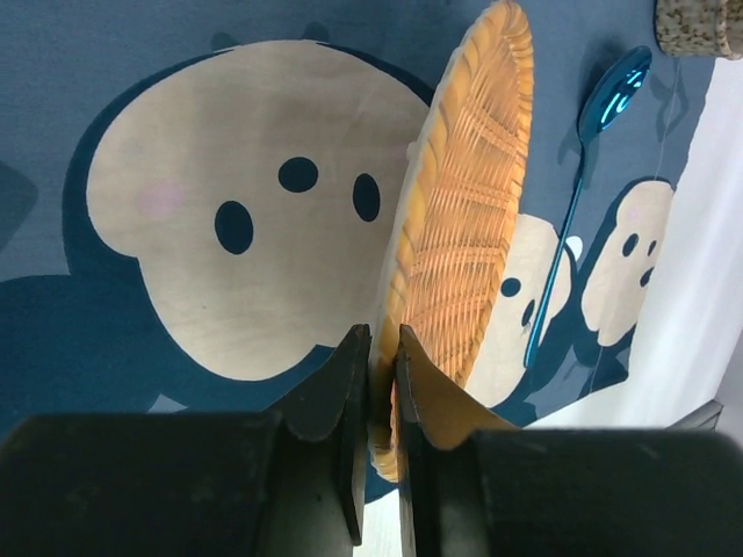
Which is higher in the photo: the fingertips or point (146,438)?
the fingertips

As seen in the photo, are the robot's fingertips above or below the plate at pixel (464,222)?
below

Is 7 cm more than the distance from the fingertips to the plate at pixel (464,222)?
no

